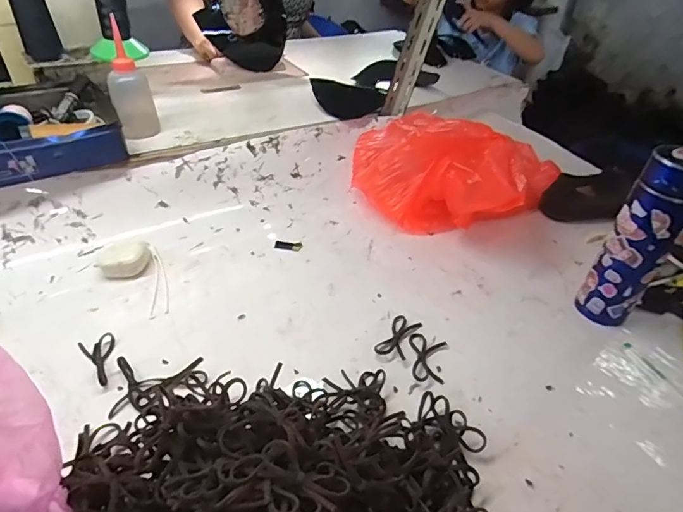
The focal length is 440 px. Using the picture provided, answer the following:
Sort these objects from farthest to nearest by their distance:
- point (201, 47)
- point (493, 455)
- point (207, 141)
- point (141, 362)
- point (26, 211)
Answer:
point (201, 47)
point (207, 141)
point (26, 211)
point (141, 362)
point (493, 455)

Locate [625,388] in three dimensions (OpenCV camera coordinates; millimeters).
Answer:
(313, 146, 479)

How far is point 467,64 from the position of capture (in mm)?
1093

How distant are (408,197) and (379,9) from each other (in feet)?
6.503

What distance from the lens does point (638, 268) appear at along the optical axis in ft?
1.637

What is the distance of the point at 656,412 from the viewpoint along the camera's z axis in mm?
460

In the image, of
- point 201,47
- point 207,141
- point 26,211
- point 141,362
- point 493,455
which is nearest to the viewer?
point 493,455

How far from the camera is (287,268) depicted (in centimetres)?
61.9

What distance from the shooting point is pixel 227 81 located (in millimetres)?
939

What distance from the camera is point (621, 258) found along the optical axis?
507mm

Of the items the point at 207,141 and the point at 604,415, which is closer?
the point at 604,415

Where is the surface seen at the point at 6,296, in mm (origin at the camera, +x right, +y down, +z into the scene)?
(-420, 50, 545)

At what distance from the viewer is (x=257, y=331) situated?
0.530m

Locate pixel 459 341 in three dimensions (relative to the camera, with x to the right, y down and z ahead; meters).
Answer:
(0.143, 0.103, 0.527)

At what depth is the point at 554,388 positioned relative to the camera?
0.482m

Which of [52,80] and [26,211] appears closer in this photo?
[26,211]

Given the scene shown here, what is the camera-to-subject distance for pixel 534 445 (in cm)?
42.7

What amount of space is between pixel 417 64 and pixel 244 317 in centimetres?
55.8

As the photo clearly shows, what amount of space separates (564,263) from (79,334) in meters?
0.664

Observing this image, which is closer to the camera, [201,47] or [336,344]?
[336,344]

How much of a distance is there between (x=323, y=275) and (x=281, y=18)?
2.079ft

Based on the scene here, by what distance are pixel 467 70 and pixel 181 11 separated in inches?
27.73

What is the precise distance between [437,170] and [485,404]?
1.147 ft
